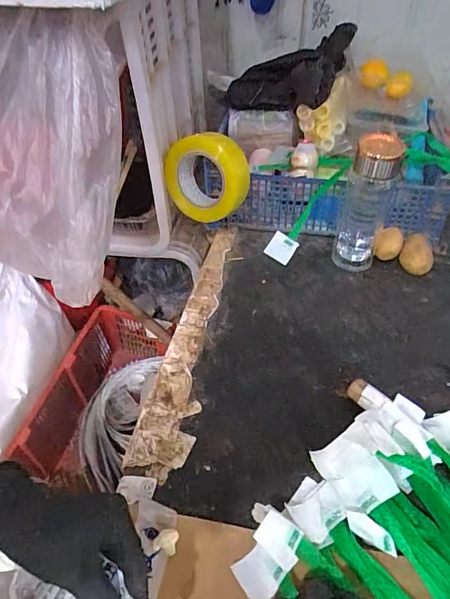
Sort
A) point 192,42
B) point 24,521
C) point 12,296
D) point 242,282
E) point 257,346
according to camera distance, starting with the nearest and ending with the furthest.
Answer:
1. point 24,521
2. point 257,346
3. point 242,282
4. point 192,42
5. point 12,296

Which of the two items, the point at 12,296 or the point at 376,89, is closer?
the point at 376,89

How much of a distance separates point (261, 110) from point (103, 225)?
0.361 meters

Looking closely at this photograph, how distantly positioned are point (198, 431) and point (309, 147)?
0.453m

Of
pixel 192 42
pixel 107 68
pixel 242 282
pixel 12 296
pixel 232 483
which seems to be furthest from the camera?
pixel 12 296

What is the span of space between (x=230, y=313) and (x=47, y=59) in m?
0.371

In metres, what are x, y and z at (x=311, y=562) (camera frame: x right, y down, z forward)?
(0.076, 0.230, 0.361)

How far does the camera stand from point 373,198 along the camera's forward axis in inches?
24.23

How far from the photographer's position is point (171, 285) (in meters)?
1.027

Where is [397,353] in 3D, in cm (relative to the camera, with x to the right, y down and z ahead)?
(22.4, 7.0, 53.7)

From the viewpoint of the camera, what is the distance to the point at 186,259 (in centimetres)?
76.9

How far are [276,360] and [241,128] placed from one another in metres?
0.420

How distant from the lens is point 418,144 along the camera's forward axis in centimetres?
63.1

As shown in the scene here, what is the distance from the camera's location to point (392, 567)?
360mm

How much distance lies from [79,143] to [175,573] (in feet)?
1.512

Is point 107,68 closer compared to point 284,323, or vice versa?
point 107,68

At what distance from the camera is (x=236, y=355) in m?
0.554

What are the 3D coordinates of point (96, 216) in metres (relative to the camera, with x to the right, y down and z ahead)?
(-0.152, -0.098, 0.519)

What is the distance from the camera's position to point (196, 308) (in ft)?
2.003

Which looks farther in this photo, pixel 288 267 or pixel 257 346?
pixel 288 267

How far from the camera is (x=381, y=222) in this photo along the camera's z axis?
0.647 m

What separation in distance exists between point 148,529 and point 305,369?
251mm

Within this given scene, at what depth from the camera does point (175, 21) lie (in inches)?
26.31
